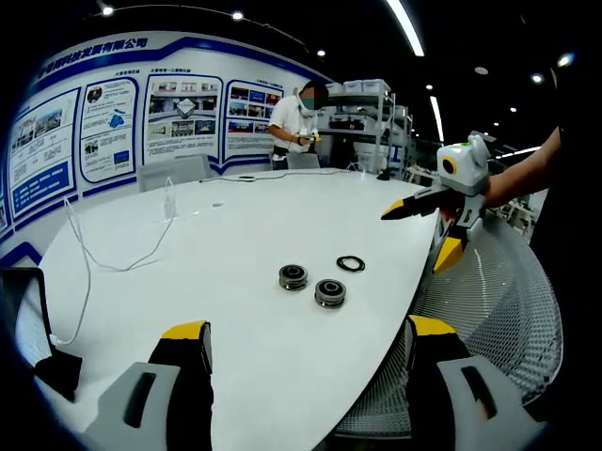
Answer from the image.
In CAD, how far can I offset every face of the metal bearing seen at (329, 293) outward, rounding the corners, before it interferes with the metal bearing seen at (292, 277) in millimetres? About 21 mm
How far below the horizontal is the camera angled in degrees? About 23°
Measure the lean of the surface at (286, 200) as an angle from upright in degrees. About 90°
